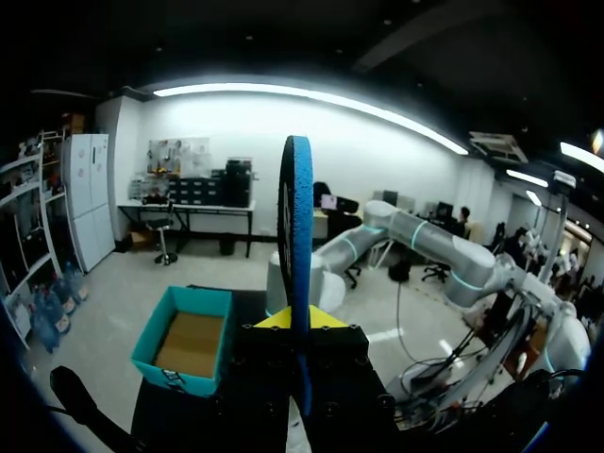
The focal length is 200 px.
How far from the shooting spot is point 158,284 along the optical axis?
185.6 cm

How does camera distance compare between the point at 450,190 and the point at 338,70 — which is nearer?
the point at 338,70

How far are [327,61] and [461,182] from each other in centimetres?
411.2

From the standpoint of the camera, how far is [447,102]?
94.95 inches

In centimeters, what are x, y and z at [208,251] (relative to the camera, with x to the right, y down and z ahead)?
(-147.2, 31.0, 284.9)

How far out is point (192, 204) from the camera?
253.8 centimetres

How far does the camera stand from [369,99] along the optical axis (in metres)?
2.407

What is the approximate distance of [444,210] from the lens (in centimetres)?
352.7

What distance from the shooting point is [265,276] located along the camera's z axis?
8.079 ft

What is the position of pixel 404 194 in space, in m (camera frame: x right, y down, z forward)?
(2.018, -0.729, 3.551)

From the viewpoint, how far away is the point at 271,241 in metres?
3.421

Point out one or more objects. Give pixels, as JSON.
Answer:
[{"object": "blue insole", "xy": [298, 236]}]

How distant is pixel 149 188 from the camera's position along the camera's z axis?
2.534 meters

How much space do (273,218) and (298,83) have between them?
2148 mm

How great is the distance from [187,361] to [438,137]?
4384mm

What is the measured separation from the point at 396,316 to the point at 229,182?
8.855 feet

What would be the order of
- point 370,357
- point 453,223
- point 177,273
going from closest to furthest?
1. point 370,357
2. point 177,273
3. point 453,223

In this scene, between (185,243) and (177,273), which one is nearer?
(177,273)
